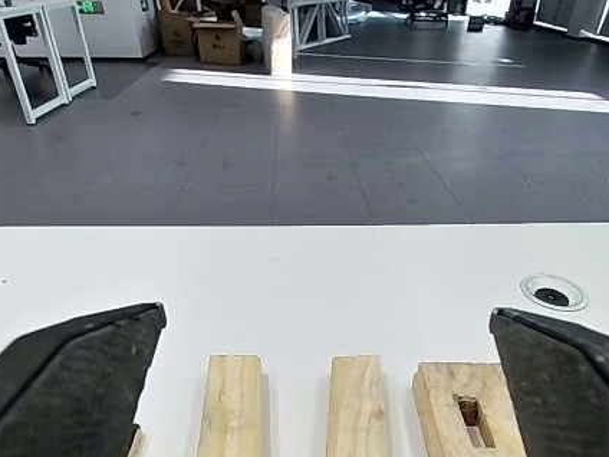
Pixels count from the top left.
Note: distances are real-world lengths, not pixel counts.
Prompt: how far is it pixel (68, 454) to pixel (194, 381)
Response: About 25.6cm

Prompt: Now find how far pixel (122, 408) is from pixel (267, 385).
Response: About 23.1cm

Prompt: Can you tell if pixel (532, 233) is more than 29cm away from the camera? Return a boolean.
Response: True

